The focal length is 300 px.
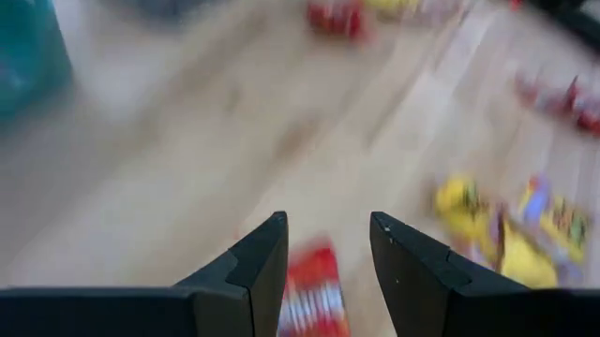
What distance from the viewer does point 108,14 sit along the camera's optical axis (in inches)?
10.95

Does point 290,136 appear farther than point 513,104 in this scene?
No

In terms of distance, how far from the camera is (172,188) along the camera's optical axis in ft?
0.751

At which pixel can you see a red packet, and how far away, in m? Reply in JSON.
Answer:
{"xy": [314, 292], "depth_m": 0.209}

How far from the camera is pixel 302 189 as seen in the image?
0.256 meters

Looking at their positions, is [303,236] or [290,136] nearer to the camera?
[303,236]

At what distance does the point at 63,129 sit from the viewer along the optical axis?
0.226 meters

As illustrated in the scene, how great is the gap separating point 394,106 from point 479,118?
0.112 m

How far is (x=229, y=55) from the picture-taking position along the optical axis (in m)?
0.295

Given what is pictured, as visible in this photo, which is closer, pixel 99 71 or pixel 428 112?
pixel 99 71

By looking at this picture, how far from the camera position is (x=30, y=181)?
20.6cm

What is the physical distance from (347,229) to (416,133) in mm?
136

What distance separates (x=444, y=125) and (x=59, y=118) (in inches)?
14.00

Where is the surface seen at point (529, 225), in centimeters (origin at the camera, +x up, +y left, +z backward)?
(-5.0, -21.0, -27.9)

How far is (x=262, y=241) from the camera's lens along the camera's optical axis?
0.080 metres

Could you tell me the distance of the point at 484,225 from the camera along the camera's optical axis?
0.262 meters

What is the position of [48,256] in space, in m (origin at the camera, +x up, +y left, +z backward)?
(-0.055, 0.162, -0.191)
